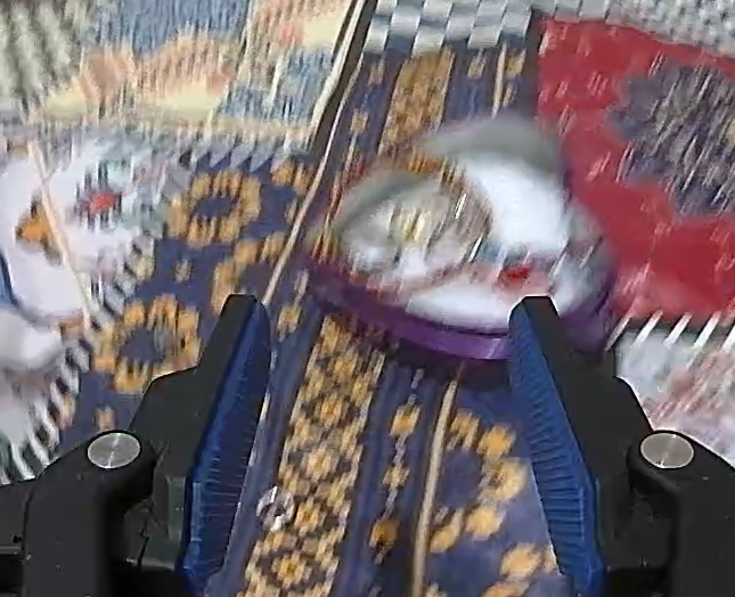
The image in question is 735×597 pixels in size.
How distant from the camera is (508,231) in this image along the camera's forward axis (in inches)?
9.16

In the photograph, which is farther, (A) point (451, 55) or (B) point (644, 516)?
(A) point (451, 55)

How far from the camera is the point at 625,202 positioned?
0.253m

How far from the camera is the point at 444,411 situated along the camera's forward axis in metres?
0.213

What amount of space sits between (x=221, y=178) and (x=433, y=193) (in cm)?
10.5

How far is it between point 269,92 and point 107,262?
4.53 inches

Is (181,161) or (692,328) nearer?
(692,328)

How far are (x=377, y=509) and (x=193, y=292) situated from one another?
11.4cm

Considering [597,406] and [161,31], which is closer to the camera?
[597,406]

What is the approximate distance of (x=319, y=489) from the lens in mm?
209

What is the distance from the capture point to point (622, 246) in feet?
0.788

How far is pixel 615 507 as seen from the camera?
7.3 centimetres

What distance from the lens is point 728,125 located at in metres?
0.267

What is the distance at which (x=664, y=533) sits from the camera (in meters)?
0.069

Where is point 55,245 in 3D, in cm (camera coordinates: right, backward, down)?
(-13.8, -29.1, -1.9)

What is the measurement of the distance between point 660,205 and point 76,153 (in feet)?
0.877

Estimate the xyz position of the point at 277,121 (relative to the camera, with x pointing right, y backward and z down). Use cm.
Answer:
(-4.2, -31.7, -8.1)

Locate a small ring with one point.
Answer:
(271, 503)
